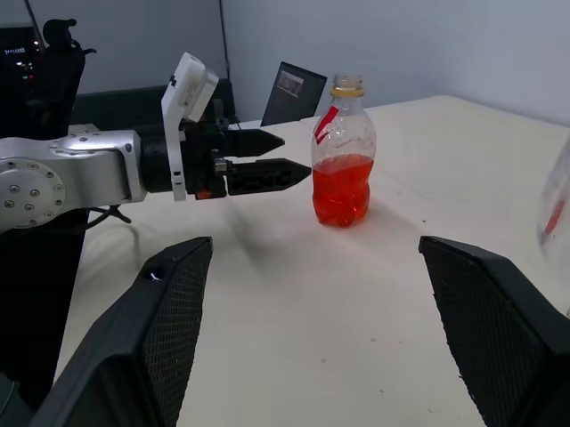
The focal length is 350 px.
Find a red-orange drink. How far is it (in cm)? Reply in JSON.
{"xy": [341, 193], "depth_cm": 34.8}
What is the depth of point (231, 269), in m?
0.321
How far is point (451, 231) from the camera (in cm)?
35.7
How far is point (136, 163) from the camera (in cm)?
27.8
